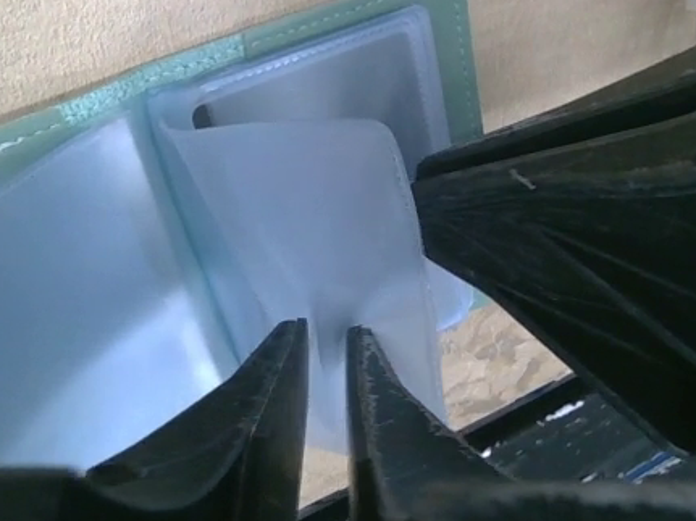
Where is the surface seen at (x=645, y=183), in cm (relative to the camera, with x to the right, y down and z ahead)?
(4.6, -1.2, 10.5)

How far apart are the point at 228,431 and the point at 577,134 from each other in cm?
8.5

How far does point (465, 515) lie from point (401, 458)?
47 mm

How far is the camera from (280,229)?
154 mm

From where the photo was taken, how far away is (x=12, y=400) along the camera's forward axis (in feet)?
0.54

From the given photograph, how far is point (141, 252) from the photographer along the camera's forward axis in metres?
0.16

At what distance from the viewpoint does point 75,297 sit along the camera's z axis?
0.16 m

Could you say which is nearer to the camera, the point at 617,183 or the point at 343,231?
the point at 617,183

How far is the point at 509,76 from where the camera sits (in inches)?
7.69

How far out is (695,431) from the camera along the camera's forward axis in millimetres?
129

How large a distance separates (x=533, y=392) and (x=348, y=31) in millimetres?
165

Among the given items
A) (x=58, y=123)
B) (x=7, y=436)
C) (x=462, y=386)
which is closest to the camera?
(x=58, y=123)

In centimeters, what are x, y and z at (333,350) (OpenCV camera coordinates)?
(-0.3, 2.0, 15.8)

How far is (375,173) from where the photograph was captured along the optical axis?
14.1cm

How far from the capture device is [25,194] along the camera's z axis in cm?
14.7

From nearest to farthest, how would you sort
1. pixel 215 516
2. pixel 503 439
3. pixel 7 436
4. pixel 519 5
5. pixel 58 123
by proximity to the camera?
pixel 215 516 → pixel 58 123 → pixel 7 436 → pixel 519 5 → pixel 503 439

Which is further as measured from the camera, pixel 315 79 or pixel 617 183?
pixel 315 79

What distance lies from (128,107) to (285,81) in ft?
0.11

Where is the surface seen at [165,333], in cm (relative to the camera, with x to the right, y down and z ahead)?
(-4.5, 1.8, 17.3)

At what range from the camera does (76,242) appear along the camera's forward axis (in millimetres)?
154

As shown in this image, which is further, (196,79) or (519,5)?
(519,5)

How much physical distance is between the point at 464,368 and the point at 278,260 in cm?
10.6

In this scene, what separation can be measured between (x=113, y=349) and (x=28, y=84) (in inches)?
2.54
